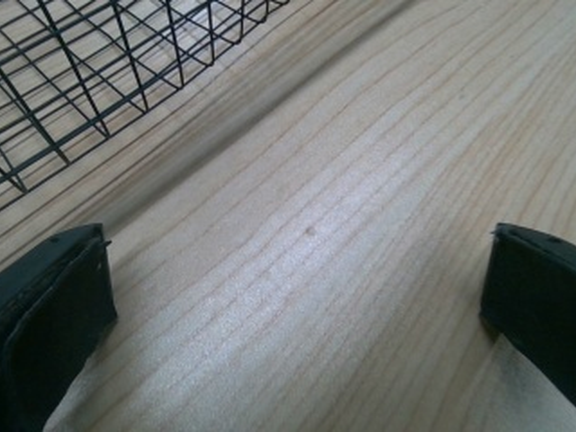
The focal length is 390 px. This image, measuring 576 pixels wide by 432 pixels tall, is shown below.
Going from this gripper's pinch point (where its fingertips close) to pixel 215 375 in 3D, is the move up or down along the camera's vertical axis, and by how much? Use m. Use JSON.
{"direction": "down", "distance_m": 0.030}

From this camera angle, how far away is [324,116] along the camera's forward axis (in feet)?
0.404

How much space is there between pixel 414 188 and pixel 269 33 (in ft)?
0.247

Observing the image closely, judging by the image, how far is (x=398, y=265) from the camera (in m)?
0.103

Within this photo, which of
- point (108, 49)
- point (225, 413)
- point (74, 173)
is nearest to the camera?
point (225, 413)

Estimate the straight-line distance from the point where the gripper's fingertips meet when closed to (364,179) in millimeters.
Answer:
27

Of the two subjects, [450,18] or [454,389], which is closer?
[454,389]

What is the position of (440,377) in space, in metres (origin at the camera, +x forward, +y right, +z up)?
(0.091, 0.034, -0.037)

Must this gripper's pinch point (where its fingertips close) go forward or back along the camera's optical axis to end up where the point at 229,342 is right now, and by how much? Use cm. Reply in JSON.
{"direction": "back", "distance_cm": 2.2}

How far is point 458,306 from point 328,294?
3.2 centimetres

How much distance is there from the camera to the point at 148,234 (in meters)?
0.102

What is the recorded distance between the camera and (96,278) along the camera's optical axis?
0.073 meters

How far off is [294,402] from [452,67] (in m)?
0.117

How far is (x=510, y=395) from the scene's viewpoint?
3.58 inches

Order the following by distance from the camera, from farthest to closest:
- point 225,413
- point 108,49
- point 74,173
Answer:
point 108,49 → point 74,173 → point 225,413

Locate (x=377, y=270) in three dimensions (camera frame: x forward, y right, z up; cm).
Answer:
(10.2, 2.2, -1.4)

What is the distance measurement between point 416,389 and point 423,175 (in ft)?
0.189

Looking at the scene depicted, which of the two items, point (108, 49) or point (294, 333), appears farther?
point (108, 49)

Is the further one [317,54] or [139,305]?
[317,54]

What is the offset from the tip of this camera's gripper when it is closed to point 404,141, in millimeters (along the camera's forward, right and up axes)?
(8, 34, 29)

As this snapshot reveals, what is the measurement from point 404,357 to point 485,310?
0.023 meters

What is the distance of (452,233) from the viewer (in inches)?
4.25

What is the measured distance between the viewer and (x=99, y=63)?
5.02 inches

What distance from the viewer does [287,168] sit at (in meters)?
0.114

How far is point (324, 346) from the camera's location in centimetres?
9.3

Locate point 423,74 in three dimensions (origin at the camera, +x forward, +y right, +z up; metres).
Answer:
(0.134, 0.045, 0.047)

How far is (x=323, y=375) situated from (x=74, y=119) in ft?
0.342
